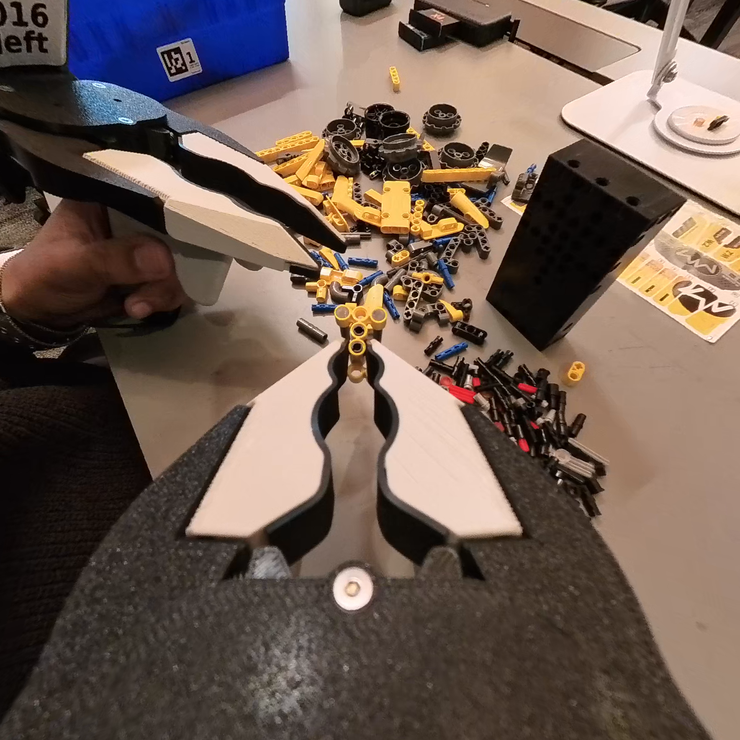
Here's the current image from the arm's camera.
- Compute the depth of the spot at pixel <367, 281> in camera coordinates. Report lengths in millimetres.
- about 258 mm
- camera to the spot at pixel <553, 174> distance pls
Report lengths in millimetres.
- about 168 mm
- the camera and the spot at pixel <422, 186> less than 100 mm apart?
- no
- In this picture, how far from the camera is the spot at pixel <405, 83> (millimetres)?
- about 411 mm
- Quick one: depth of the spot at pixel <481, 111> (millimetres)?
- about 378 mm
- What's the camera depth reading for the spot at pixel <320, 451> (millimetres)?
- about 81 mm
